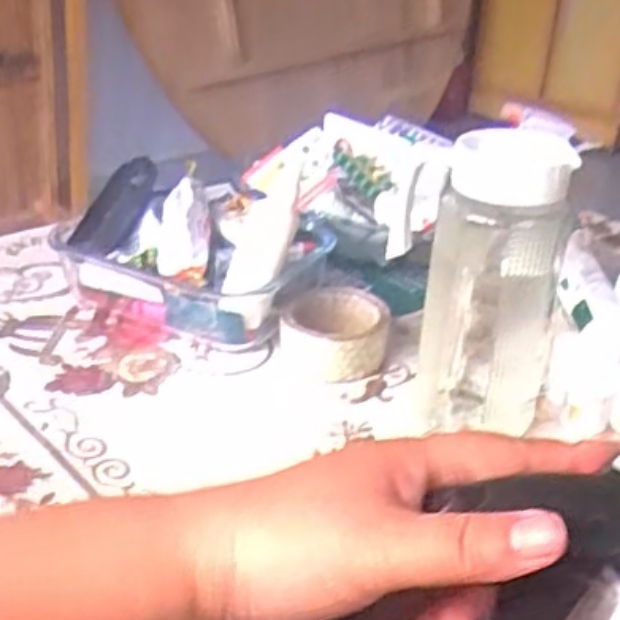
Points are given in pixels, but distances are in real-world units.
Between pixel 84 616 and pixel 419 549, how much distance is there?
4.30 inches

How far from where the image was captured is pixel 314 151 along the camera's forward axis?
909 millimetres

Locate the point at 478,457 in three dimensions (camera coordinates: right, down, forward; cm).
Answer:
(6.0, 5.2, 31.5)

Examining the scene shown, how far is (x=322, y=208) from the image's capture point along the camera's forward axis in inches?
32.13

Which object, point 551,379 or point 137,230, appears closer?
point 551,379

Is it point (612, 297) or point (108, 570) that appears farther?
point (612, 297)

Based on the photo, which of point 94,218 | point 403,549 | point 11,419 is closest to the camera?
point 403,549

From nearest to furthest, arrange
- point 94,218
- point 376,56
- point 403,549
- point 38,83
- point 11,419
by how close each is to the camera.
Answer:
point 403,549 → point 11,419 → point 94,218 → point 38,83 → point 376,56

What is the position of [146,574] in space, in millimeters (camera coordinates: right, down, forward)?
(-53, 86, 290)

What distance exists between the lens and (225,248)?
72.9 cm

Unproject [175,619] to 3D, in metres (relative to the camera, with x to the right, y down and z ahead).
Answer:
(-0.044, 0.101, 0.291)

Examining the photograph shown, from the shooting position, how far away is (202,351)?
0.715m

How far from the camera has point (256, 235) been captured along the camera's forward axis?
72.1 centimetres

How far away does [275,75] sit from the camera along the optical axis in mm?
2186

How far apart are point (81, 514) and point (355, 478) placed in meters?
0.094

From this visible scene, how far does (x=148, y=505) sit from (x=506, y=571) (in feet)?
0.402

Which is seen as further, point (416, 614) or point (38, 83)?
point (38, 83)

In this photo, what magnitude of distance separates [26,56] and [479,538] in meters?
1.778

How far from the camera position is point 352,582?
10.94 inches

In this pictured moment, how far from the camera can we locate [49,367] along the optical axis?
69.5 centimetres

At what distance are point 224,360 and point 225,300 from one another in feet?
0.173

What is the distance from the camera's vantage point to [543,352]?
65.3 cm

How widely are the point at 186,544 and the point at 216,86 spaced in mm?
1952
